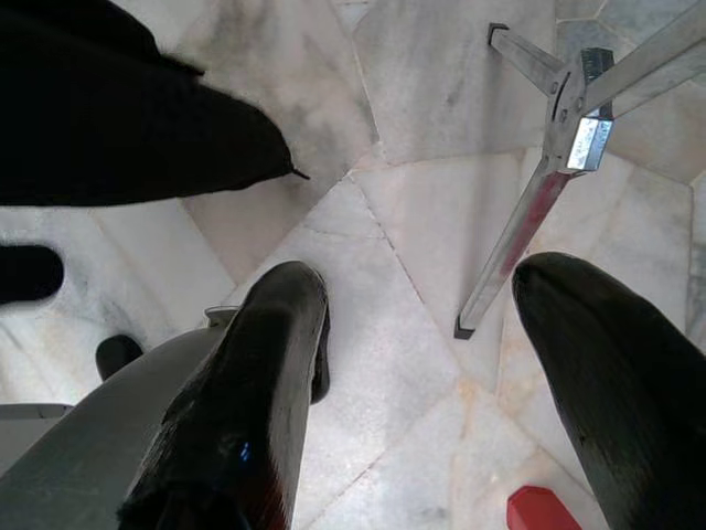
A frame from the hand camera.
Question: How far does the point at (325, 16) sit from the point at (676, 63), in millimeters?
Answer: About 492 mm

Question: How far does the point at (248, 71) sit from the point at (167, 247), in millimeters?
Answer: About 266 mm

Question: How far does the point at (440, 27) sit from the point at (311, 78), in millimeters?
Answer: About 184 mm

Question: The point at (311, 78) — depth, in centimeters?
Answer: About 59.2 cm

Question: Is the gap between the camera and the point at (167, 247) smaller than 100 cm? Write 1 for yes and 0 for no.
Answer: 1

